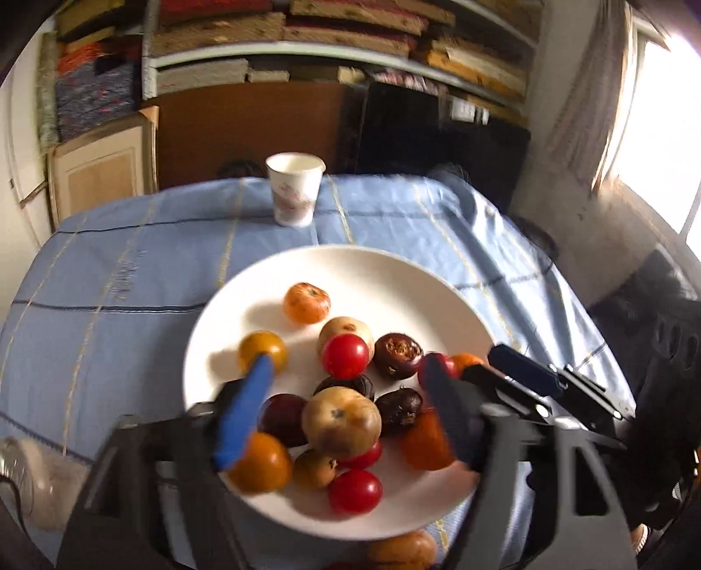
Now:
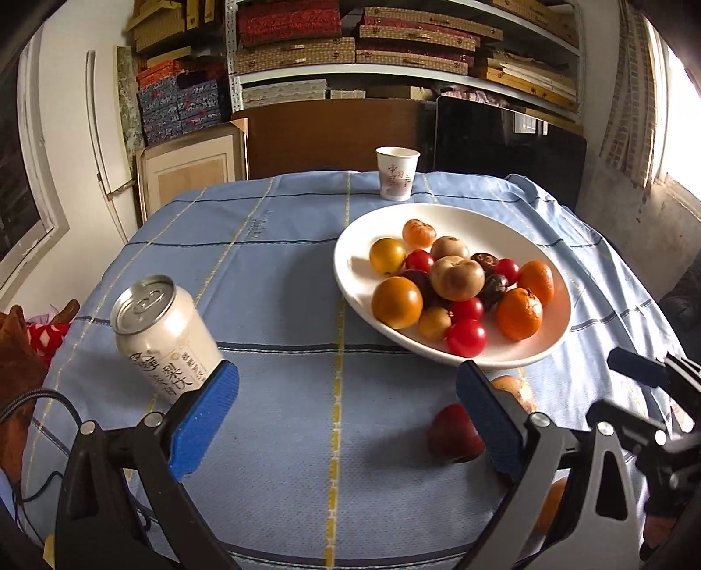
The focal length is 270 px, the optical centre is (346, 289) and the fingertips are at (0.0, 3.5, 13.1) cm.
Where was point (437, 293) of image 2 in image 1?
[313, 445]
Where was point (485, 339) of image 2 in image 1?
[380, 492]
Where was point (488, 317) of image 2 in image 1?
[392, 444]
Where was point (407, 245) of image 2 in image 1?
[290, 325]
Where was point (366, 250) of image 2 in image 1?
[236, 331]
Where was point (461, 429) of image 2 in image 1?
out of view
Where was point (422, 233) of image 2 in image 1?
[308, 309]
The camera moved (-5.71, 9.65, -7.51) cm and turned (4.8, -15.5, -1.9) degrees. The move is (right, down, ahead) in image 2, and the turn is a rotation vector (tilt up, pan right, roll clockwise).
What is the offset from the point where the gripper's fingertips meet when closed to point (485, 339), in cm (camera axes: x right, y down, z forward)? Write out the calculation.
Same point in image 1: (380, 492)
Lens distortion: too large to triangulate
Depth ≈ 18.1 cm
Right of the camera ≈ 10.4 cm
Down from the camera ≈ 3.7 cm
From the fingertips = (right, down, depth) - fingertips = (10.4, 3.7, 18.1) - (0.0, 3.5, 13.1) = (10.4, 0.2, 5.0) cm
Between the fingers? no
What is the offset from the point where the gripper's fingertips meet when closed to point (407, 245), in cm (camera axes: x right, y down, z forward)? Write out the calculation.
Same point in image 1: (290, 325)
Lens distortion: small
Without the rotation = (290, 325) rotated by (-4.8, 15.5, 1.9) degrees = (362, 347)
Disparity in y = 347 - 245 = 102 px
Pixels from centre = 347 - 289 = 58 px
Depth = (focal length · move down - pixels from centre · move ahead) / disparity = (270 · 9.65 - 58 · (-7.51)) / 102 = (2605.5 - (-435.58)) / 102 = 3041.08 / 102 = 29.8 cm
Right of the camera ≈ 6.9 cm
Down from the camera ≈ -5.0 cm
From the fingertips = (right, down, depth) - fingertips = (6.9, -5.0, 29.8) - (0.0, 3.5, 13.1) = (6.9, -8.5, 16.7) cm
Between the fingers? no
